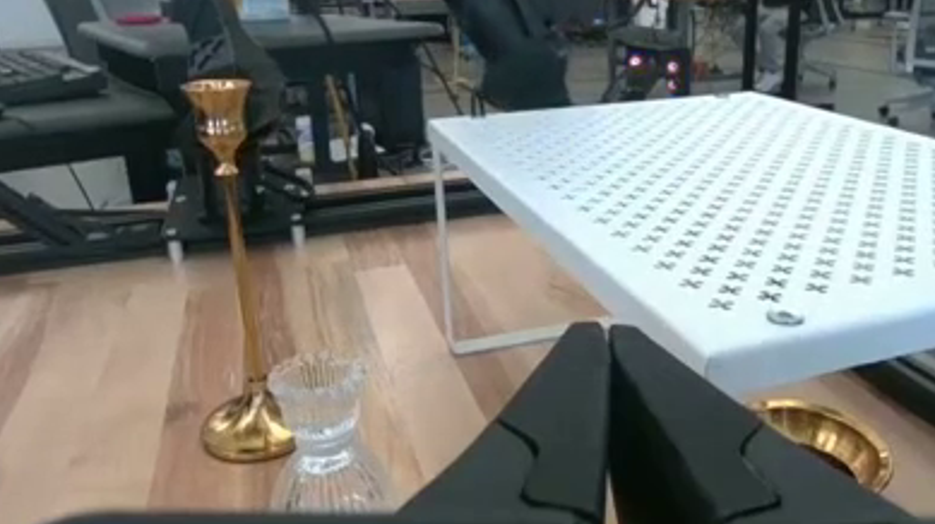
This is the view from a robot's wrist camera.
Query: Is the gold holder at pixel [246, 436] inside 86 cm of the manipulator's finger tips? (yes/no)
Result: yes
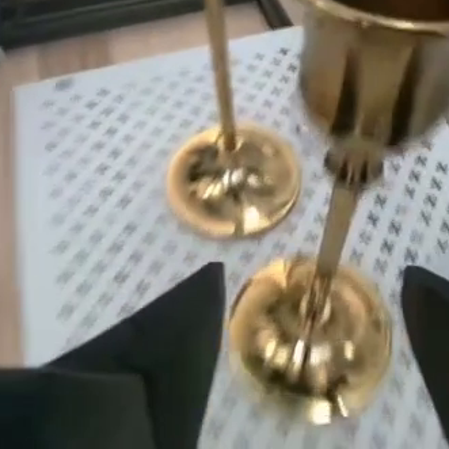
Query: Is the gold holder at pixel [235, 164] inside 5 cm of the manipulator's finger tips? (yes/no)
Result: no
